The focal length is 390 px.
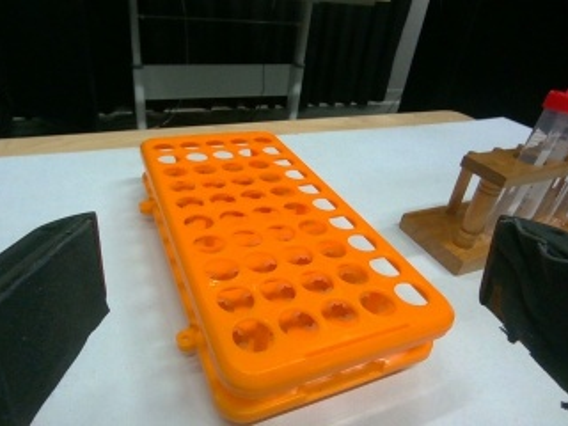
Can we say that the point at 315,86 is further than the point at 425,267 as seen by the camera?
Yes

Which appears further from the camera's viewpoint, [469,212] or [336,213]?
[469,212]

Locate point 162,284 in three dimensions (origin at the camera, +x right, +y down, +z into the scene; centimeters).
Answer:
(-8.2, 4.9, 25.4)

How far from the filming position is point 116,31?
1.873 metres

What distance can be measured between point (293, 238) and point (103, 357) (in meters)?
0.126

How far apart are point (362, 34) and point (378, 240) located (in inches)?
97.38

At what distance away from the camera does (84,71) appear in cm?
144.3

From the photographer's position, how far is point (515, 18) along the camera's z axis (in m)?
1.190

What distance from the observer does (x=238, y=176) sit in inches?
11.42

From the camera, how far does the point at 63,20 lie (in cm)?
136.6

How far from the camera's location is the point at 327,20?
2251 mm

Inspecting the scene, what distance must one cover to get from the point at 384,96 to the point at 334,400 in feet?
9.204

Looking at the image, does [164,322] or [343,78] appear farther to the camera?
[343,78]

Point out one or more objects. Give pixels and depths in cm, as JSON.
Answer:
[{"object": "orange rack", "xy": [279, 267], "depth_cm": 21.1}]

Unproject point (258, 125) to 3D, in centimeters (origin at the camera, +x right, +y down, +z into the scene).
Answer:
(-3.9, -13.1, 57.2)

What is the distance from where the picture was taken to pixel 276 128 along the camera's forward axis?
0.570m

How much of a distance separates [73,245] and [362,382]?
16.9 cm

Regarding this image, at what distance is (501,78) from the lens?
126.4cm
